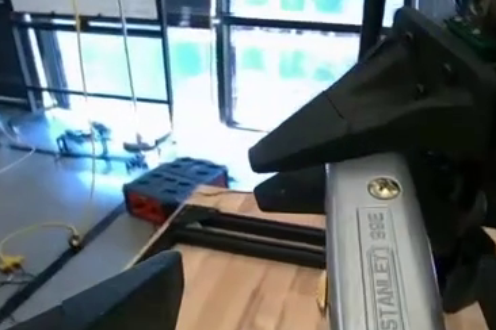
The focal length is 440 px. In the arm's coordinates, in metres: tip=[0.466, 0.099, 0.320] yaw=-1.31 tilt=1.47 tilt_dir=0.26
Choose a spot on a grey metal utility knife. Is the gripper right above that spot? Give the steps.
Grey metal utility knife: pixel (389, 291)
Spot straight below the gripper: (323, 277)
Offset right in the picture ≈ 0.016 m
Offset up in the picture ≈ -0.005 m
Picture right, in the arm's axes = (cos(yaw), sin(yaw)) = (cos(-1.31), sin(-1.31)) = (0.258, -0.966)
Picture up, in the arm's axes = (-sin(yaw), cos(yaw)) = (0.966, 0.258)
Move = offset right × picture right + offset up × picture up = 0.016 × (0.258, -0.966) + (-0.005) × (0.966, 0.258) = (-0.001, -0.017) m
Goal = tip + move = (0.466, 0.099) + (-0.001, -0.017) = (0.465, 0.082) m
Length of the move = √((-0.001)² + (-0.017)²) = 0.017 m
Lined up (within 0.02 m)? 0.017 < 0.02, so yes
